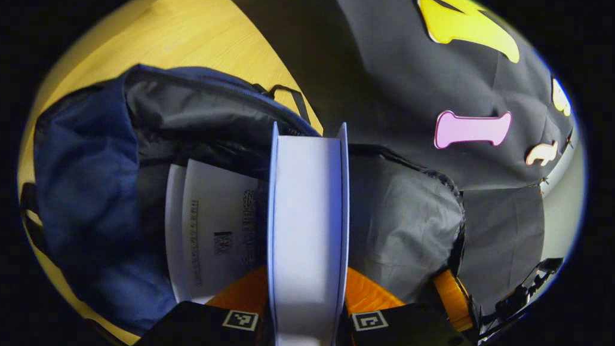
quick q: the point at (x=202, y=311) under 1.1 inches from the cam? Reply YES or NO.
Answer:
NO
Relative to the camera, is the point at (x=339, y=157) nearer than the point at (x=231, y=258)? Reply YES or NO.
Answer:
YES
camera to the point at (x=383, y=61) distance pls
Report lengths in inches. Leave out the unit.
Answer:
12.1
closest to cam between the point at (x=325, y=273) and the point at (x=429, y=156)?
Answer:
point at (x=325, y=273)
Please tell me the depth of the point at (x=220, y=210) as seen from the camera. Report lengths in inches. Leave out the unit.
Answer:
6.3
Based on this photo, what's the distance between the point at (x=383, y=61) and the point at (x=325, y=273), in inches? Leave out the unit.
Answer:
16.4
